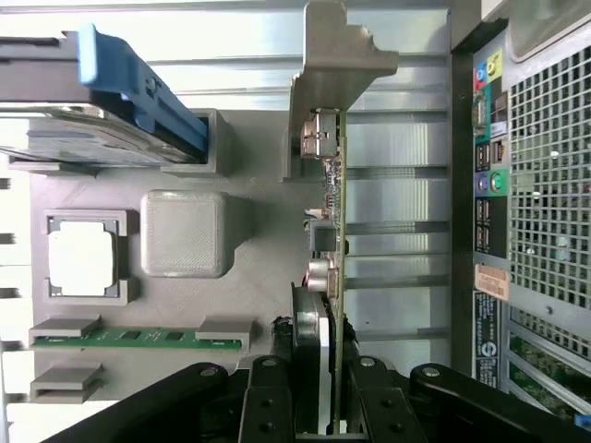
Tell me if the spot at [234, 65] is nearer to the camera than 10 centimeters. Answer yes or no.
no
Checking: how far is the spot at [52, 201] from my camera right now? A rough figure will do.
roughly 25 centimeters
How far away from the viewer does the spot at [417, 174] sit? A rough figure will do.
roughly 26 centimeters
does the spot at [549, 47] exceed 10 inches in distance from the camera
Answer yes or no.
no
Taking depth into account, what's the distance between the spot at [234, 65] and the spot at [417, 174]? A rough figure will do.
roughly 15 centimeters
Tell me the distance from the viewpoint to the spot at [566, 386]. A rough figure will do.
roughly 19 centimeters
